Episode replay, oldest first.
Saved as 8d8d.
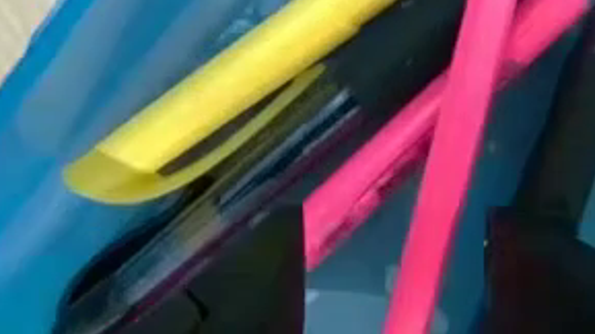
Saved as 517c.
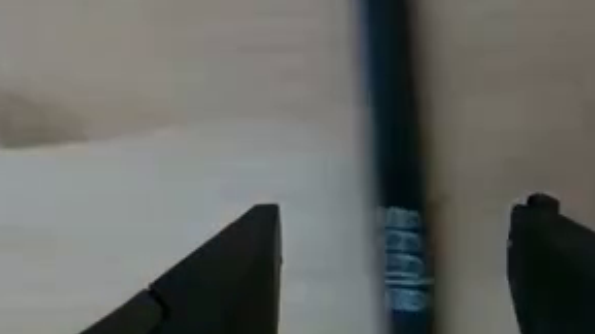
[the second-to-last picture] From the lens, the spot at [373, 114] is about 11.3 cm away.
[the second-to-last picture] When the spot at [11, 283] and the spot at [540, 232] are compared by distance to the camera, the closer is the spot at [540, 232].
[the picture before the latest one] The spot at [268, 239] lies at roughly 9.2 cm from the camera.
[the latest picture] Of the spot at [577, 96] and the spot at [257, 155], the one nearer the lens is the spot at [577, 96].
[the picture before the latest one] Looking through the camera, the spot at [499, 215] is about 10.1 cm away.
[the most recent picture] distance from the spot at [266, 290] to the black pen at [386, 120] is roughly 4.5 cm
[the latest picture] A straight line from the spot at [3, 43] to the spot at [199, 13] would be 6.1 cm long.
